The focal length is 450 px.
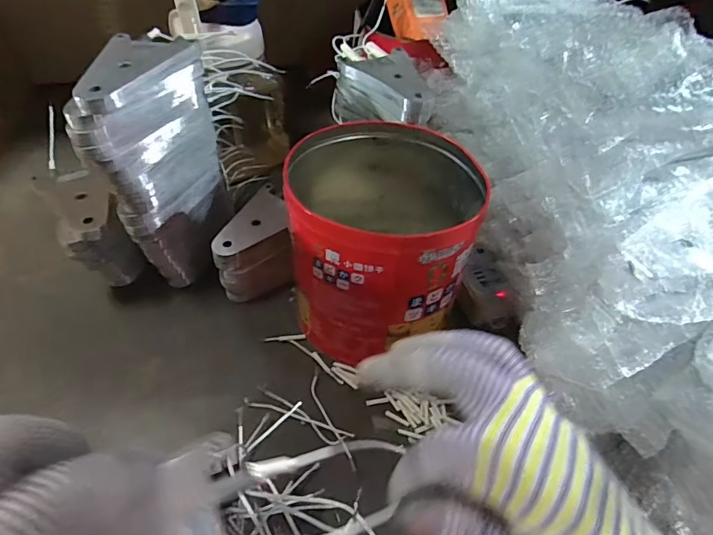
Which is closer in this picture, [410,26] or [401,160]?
[401,160]

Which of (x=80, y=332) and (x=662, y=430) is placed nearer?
(x=662, y=430)

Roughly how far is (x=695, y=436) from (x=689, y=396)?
0.86 inches

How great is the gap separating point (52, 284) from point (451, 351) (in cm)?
42.9

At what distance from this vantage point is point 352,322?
36.3cm

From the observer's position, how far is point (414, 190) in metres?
0.427

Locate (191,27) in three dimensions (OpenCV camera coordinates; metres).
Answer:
(-0.161, -0.233, 0.441)

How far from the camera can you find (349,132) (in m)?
0.359

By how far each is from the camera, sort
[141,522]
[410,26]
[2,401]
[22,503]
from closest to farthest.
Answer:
[22,503] → [141,522] → [2,401] → [410,26]

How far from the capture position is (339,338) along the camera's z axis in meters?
0.381

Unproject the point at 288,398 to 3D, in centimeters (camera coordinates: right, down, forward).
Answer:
(-5.7, 10.9, 37.8)

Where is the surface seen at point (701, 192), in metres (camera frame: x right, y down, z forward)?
(0.239, -0.052, 0.314)

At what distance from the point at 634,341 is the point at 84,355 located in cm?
42.4

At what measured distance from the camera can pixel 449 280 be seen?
33.8 cm

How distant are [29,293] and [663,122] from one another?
1.810ft

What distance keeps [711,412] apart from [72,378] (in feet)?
1.499

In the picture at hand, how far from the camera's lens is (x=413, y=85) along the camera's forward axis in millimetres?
400

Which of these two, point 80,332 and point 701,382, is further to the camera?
point 80,332

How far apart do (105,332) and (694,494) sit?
0.478 meters

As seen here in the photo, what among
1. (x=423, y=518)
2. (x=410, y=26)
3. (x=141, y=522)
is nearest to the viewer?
(x=141, y=522)

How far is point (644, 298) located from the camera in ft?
0.789

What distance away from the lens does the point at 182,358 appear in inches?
16.10

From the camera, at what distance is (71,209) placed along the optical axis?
0.382 metres
